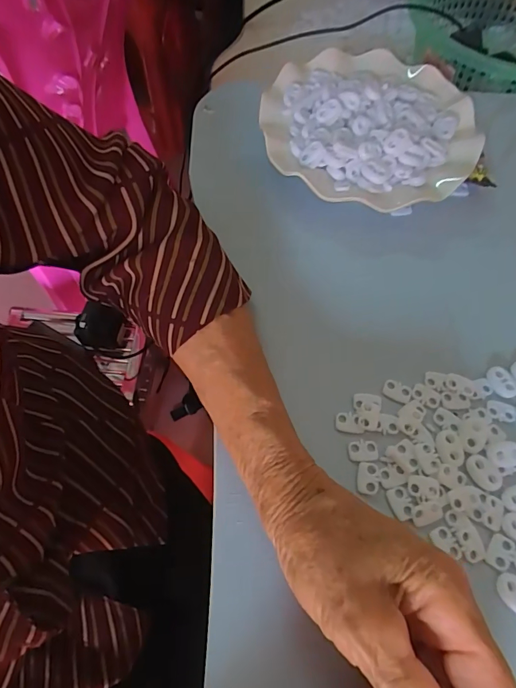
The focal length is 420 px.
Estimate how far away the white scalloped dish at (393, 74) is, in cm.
34.9
